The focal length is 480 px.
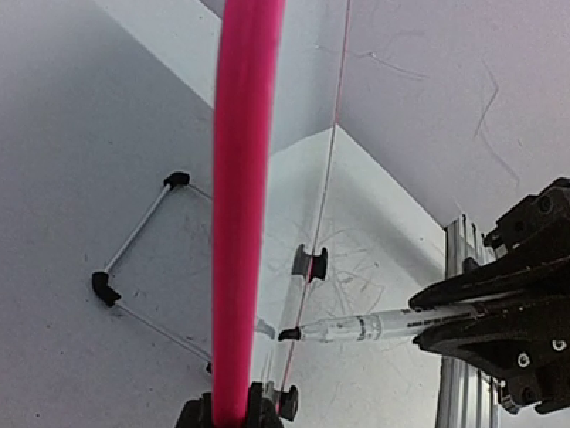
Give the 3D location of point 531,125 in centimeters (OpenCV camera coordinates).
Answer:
(38.5, -12.8, 67.8)

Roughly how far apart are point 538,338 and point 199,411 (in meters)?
0.142

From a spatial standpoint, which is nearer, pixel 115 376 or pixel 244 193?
pixel 244 193

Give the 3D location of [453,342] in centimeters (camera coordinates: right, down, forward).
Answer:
(6.4, 4.9, 17.2)

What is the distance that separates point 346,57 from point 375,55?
44mm

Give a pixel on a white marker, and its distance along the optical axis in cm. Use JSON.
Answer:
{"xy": [387, 328], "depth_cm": 16.3}

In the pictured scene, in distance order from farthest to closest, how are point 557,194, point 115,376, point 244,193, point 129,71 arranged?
point 129,71
point 115,376
point 557,194
point 244,193

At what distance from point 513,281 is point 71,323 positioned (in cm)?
25.7

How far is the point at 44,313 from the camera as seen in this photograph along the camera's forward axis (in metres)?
0.277

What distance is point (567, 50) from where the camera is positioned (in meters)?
0.604

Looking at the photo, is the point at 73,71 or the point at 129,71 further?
the point at 129,71

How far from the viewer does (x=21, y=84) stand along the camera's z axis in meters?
0.366

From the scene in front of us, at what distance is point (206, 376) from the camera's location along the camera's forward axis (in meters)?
0.334

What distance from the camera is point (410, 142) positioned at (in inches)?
29.52

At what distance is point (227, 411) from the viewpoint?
80 millimetres

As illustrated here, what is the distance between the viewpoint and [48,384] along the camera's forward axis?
0.254 metres

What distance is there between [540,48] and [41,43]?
0.657 meters

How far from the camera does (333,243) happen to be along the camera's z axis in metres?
0.541
